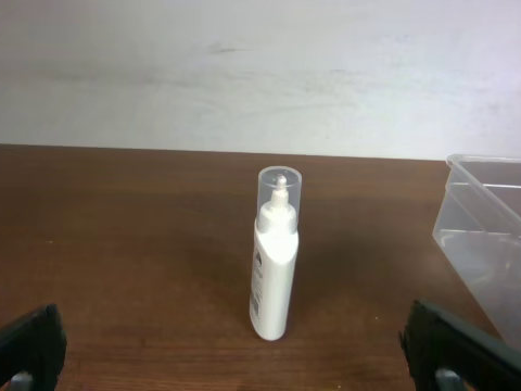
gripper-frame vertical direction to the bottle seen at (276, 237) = down
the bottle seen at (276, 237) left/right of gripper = right
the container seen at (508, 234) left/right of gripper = right
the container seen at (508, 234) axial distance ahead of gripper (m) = 0.176
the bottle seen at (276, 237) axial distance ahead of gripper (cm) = 13.7
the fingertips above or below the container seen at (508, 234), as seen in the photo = below
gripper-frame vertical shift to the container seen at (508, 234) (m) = down 0.083
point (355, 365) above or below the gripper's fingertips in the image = below
